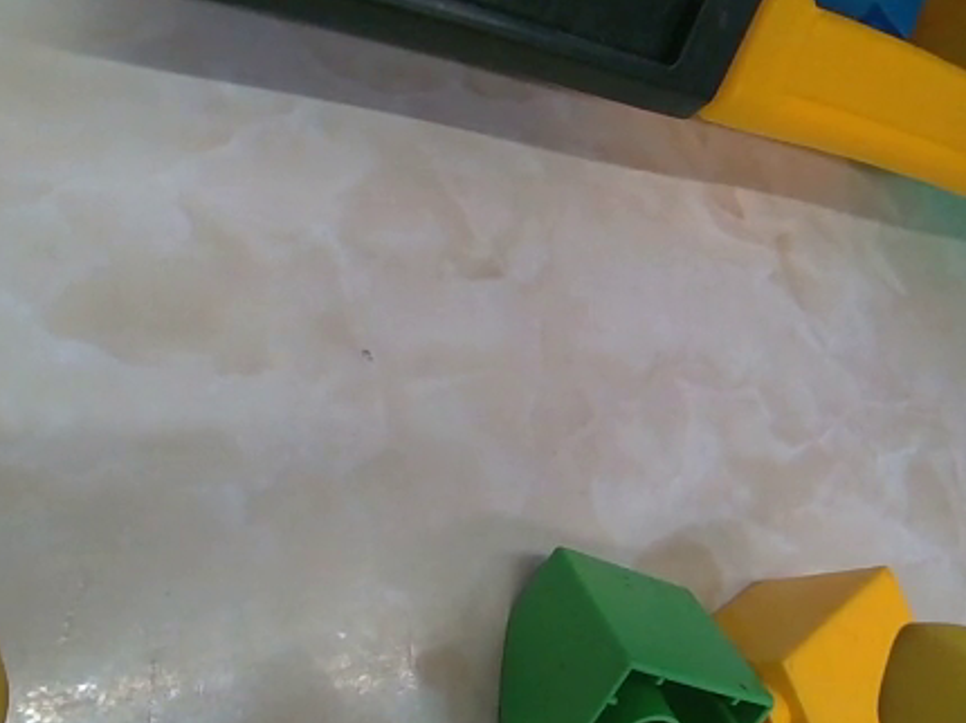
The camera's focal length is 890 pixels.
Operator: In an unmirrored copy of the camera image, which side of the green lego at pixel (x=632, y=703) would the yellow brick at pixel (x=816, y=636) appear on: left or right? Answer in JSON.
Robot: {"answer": "right"}
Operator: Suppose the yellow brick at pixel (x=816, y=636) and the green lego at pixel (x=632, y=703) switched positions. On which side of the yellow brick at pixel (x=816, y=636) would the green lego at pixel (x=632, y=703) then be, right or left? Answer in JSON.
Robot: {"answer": "right"}
